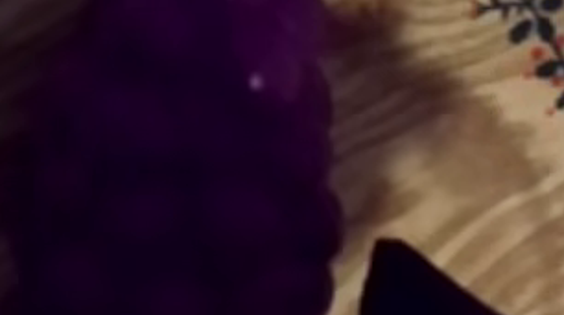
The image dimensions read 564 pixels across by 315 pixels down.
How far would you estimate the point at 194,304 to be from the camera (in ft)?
0.388

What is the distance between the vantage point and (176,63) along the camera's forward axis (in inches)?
4.54

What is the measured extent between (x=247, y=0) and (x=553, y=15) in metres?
0.090

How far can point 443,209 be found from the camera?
181mm

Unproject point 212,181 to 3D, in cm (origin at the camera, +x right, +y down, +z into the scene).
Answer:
(-1.1, 0.4, 11.8)

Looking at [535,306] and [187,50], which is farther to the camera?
[535,306]

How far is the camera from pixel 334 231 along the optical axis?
0.428 feet

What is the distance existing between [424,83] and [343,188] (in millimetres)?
32

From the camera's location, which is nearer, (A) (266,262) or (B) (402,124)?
(A) (266,262)

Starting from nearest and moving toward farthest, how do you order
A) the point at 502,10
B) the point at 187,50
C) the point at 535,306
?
the point at 187,50, the point at 502,10, the point at 535,306

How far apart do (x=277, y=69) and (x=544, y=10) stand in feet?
0.275

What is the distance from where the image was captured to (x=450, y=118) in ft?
0.565

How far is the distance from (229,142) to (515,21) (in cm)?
8.7

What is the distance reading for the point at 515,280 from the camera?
19.4 centimetres

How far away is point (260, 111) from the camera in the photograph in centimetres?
11.9

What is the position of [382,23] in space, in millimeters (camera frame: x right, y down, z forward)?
(23, -30, 159)

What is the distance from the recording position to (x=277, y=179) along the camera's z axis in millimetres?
121

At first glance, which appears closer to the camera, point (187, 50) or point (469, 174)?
point (187, 50)

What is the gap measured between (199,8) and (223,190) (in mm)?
30

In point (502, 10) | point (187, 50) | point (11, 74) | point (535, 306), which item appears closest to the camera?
point (187, 50)

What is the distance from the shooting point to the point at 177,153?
0.382 ft

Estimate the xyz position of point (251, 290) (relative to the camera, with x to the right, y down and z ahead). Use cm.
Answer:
(-0.5, 2.3, 12.1)
